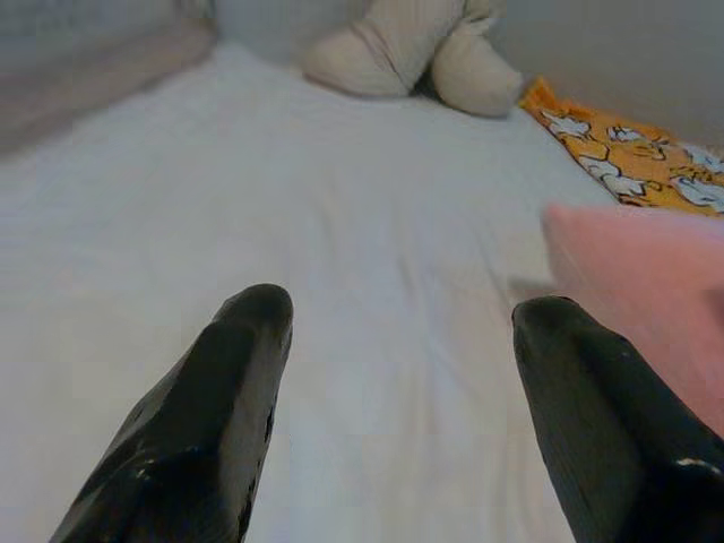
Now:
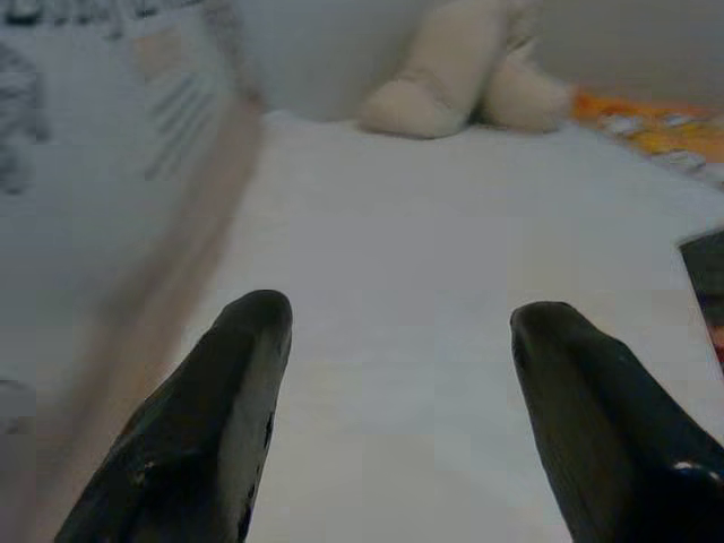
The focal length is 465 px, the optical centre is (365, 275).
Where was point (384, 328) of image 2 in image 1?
[121, 234]
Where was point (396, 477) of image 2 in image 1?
out of view
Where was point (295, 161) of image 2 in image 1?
[205, 87]
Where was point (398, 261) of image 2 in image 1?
[205, 187]
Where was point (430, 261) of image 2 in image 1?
[238, 194]
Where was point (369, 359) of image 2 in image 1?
[75, 254]
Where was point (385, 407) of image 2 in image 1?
[40, 294]
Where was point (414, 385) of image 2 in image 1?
[93, 284]
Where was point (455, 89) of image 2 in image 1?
[401, 53]
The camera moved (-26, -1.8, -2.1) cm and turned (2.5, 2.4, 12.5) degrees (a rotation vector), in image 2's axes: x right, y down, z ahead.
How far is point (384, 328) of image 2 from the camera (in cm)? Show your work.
Match in image 1: (121, 234)
Lens distortion: small
Without the rotation = (121, 234) rotated by (-2.5, -2.4, -12.5) degrees = (95, 311)
Parallax in x = 95 - 384 = -289 px
Pixels from centre = 95 - 365 = -270 px
Depth = (focal length * move right - pixels from centre * move ahead) / parallax = (465 * (-26) - (-270) * (-2.1)) / (-289) = (-12090 - 567) / (-289) = -12657 / (-289) = 43.8 cm
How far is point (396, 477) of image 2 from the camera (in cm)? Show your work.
Match in image 1: out of view, so can't triangulate
Depth ≈ 30.0 cm
